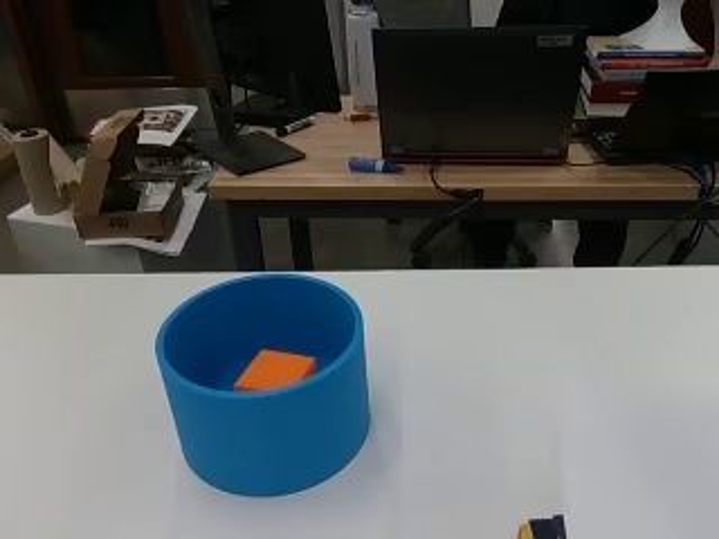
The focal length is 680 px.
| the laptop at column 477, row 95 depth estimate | 1.27 m. |
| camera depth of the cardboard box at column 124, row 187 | 1.68 m. |
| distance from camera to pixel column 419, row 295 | 0.76 m. |
